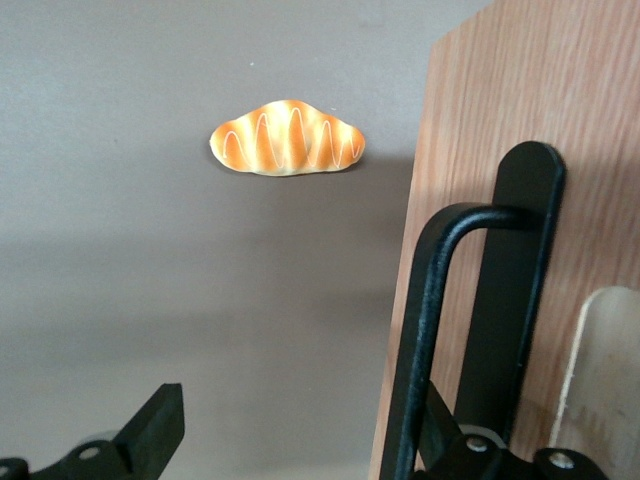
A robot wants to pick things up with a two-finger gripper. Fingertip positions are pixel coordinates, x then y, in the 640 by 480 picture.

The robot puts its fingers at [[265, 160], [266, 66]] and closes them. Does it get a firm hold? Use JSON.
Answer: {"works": false, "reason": "finger_hits_object"}

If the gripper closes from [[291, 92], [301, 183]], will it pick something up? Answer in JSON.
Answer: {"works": true}

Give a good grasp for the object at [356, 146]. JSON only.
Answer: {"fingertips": [[285, 90], [291, 186]]}

